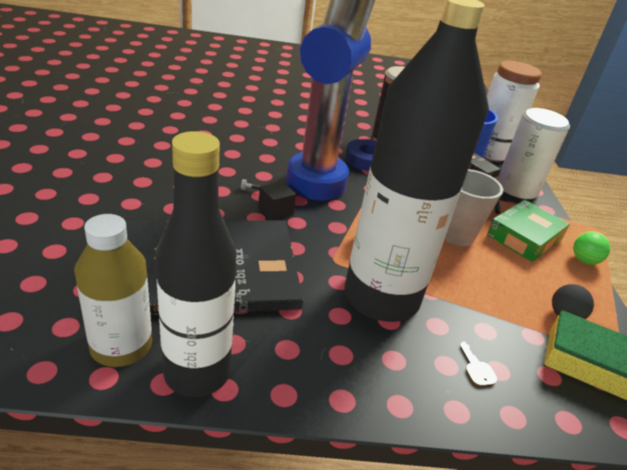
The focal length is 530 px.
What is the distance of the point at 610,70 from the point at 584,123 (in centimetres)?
26.6

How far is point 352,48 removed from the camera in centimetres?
60.7

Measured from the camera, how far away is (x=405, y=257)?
1.673ft

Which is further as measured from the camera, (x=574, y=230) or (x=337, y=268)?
(x=574, y=230)

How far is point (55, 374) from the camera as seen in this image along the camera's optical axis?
461mm

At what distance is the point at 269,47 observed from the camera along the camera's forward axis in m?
1.214

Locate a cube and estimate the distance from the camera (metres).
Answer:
(277,200), 0.664 metres

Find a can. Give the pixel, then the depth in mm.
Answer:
[532, 153], 759 mm

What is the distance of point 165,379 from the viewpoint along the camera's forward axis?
46.6 cm

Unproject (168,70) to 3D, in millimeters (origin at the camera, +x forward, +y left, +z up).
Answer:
(1029, 281, 317)

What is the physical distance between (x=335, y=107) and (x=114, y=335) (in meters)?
0.379

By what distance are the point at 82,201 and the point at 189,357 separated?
1.085ft

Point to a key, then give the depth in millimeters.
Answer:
(478, 370), 522 millimeters

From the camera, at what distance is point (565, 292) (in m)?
0.582

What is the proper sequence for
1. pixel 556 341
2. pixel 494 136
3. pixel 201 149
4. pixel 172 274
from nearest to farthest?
pixel 201 149, pixel 172 274, pixel 556 341, pixel 494 136

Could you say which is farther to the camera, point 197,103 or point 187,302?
point 197,103

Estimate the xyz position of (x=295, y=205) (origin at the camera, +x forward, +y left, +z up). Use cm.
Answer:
(71.6, 2.5, 4.0)

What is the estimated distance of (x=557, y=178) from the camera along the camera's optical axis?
8.741 ft

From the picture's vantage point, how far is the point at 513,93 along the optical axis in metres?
0.821

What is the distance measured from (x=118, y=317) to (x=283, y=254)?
0.704 ft

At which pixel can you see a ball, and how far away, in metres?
(573, 301), 0.574 metres
